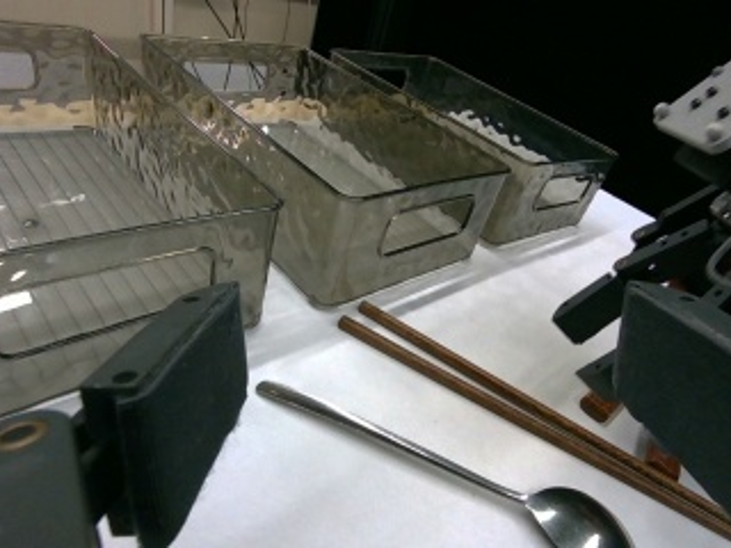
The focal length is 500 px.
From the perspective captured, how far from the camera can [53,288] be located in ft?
0.836

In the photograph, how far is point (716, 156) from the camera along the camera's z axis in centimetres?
20.0

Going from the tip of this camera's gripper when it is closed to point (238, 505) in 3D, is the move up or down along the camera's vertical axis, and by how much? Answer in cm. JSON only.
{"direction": "down", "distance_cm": 8.1}

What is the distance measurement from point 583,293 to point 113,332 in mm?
227

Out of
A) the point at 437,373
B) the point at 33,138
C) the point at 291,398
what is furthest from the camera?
the point at 33,138

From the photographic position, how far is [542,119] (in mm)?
488

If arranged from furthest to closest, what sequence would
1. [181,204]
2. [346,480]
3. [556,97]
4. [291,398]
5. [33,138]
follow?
[556,97]
[33,138]
[181,204]
[291,398]
[346,480]

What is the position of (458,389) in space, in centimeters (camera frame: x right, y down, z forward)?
(5.0, 6.2, 26.2)

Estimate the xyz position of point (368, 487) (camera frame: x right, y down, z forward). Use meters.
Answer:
(0.002, 0.089, 0.207)

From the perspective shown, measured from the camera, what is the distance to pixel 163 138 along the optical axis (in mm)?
307

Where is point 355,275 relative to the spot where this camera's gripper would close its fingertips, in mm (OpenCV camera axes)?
(-22, -7, 176)

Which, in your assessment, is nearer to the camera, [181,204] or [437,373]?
[437,373]

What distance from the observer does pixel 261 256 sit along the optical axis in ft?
0.783

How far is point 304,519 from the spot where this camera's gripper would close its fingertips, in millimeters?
123

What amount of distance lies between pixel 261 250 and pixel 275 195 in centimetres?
2.6

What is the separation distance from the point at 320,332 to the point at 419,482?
99 millimetres

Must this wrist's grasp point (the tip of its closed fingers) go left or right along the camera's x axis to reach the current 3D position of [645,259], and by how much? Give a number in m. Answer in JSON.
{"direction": "right", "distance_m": 0.127}

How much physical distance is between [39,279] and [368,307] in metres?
0.169

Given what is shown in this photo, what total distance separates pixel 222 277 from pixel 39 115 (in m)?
0.257

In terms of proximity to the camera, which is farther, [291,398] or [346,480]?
[291,398]

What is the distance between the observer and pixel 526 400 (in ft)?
0.862

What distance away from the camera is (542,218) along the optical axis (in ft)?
1.383

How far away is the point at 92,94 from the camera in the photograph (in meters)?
0.384

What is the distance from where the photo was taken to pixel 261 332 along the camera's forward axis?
0.878ft

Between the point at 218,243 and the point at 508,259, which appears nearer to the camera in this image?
the point at 218,243

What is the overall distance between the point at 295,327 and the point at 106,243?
11.7 centimetres

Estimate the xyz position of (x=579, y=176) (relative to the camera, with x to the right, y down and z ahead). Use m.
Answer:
(0.184, -0.083, 0.415)
